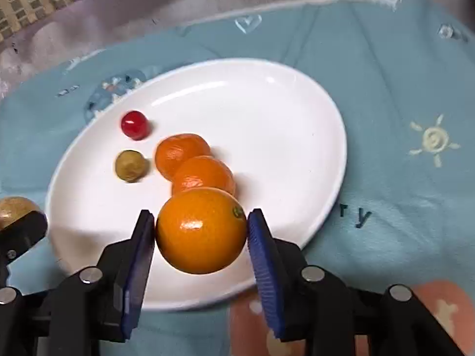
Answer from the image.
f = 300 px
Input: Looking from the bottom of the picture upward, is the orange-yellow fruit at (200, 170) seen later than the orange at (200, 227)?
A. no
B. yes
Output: B.
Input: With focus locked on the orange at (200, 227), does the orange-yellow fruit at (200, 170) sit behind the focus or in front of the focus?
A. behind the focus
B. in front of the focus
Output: A.
